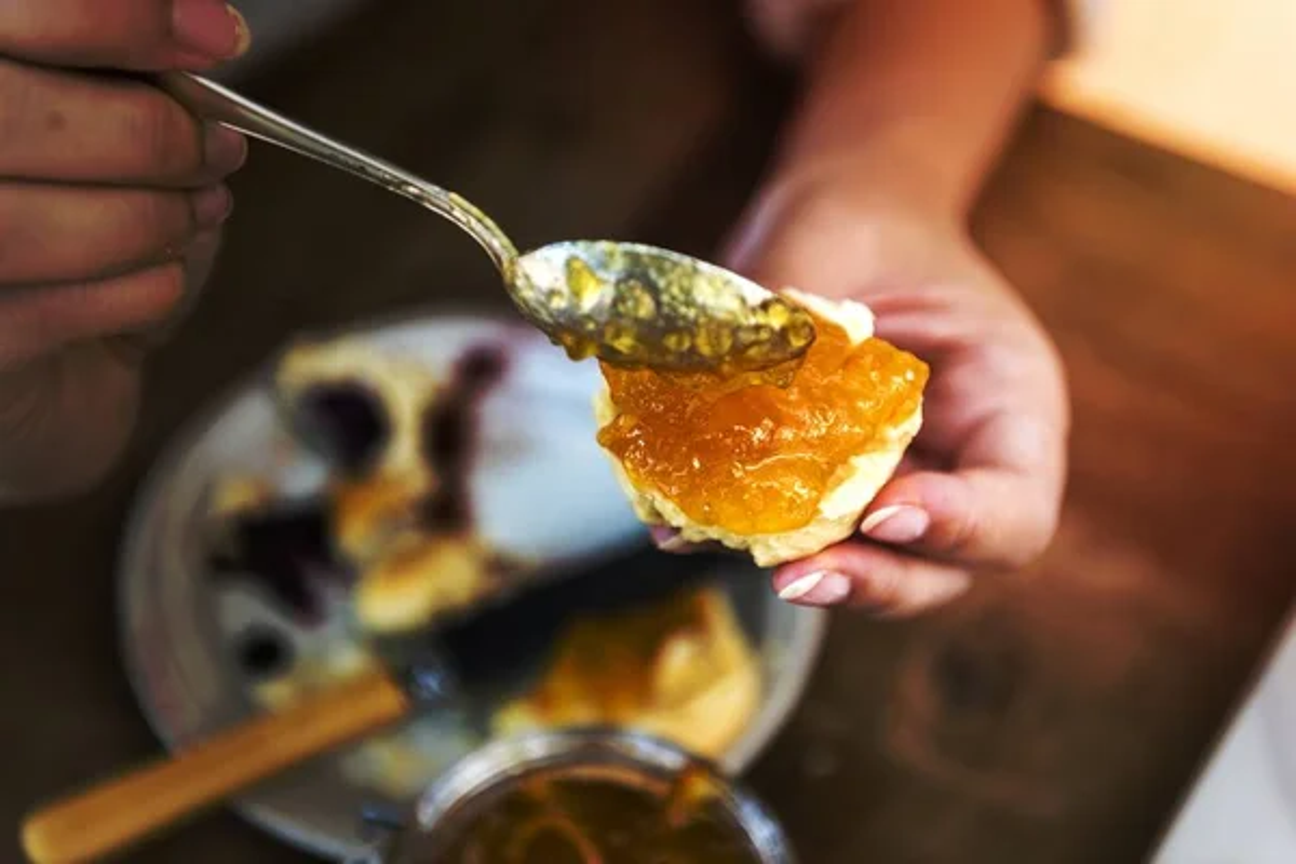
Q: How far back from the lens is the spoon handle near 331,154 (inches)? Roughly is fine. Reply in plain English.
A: The spoon handle near 331,154 has a depth from the camera of 15 inches.
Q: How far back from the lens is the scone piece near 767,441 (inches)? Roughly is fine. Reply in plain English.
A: The scone piece near 767,441 has a depth from the camera of 16 inches.
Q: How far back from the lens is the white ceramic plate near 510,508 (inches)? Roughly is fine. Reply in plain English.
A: The white ceramic plate near 510,508 has a depth from the camera of 21 inches.
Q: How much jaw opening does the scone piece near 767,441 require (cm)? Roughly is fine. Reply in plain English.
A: The real width of the scone piece near 767,441 is roughly 6 centimetres.
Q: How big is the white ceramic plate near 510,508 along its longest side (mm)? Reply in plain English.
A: Tip to tip, the white ceramic plate near 510,508 measures about 164 millimetres.
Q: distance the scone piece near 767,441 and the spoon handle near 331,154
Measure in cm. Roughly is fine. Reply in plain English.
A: From the scone piece near 767,441 to the spoon handle near 331,154 it is 10 centimetres.
